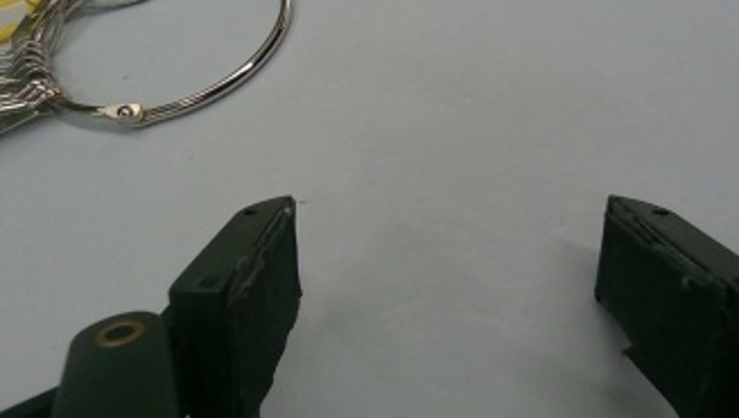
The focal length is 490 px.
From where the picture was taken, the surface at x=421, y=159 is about 130 mm away.
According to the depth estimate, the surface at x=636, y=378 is 96 mm from the camera.
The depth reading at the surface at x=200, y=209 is 135 mm.
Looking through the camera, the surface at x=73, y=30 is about 182 mm away.
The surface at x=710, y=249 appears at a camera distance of 69 mm.
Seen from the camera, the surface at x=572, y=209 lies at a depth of 116 mm.
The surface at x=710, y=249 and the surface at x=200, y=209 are 116 mm apart.
